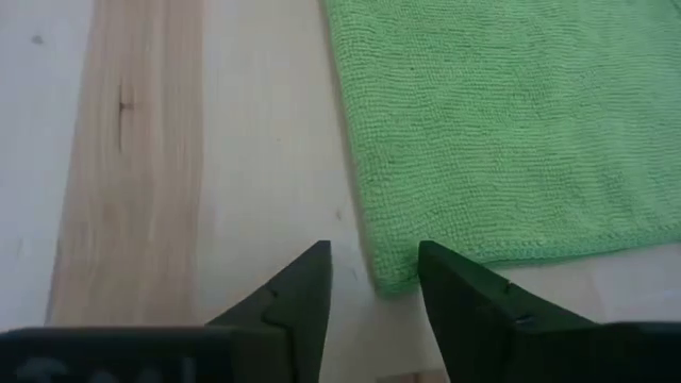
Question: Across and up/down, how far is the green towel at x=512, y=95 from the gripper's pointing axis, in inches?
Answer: You'd move 2.3 in right and 1.7 in up.

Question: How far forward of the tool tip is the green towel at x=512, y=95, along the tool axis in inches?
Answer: Still 1.9 in.

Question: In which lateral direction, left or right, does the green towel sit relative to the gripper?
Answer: My answer: right.

